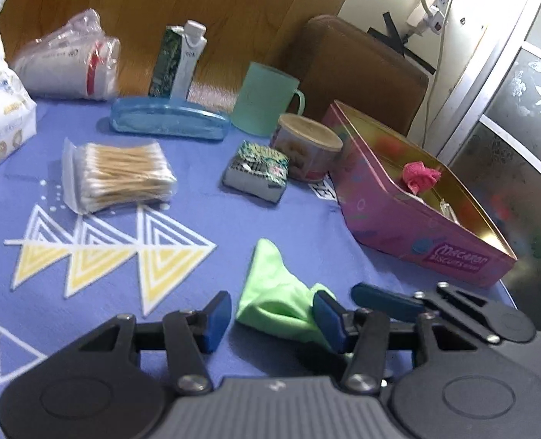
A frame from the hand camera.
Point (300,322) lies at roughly 5.5 in from the camera.
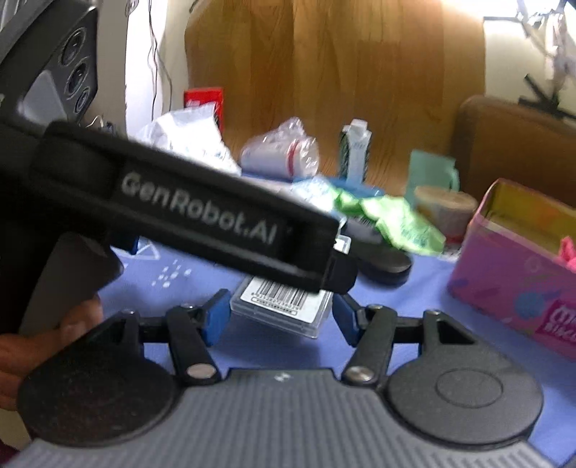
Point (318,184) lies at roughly 13.0 in from the camera.
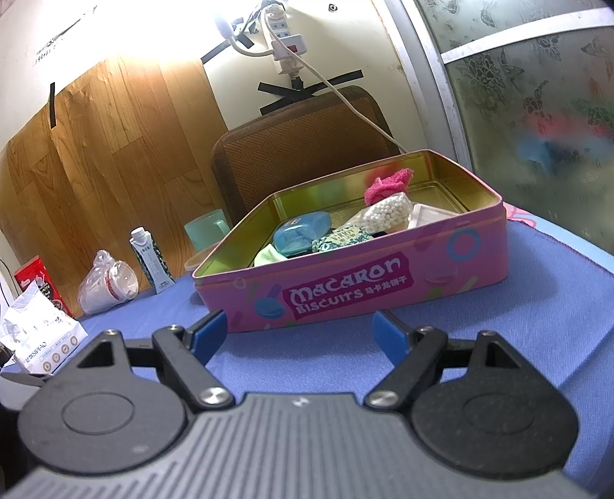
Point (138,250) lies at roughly 19.1 in from the camera.
